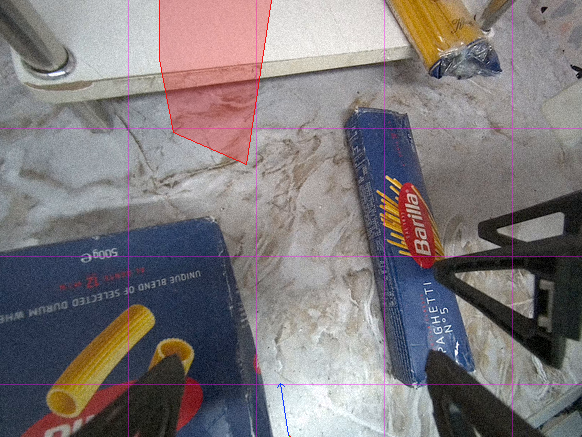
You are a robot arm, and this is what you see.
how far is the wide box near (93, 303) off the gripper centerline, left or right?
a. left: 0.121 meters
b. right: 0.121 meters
a
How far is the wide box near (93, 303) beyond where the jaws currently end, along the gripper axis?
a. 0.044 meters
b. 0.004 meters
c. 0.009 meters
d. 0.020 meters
a
